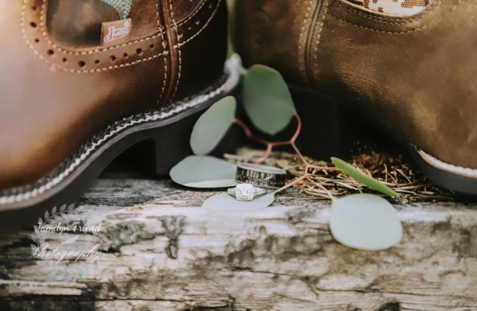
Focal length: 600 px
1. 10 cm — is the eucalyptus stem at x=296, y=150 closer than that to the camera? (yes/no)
no
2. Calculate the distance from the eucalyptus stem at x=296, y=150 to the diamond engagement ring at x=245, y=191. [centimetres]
around 4.5 cm
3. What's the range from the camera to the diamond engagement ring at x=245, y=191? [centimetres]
around 25.2 cm
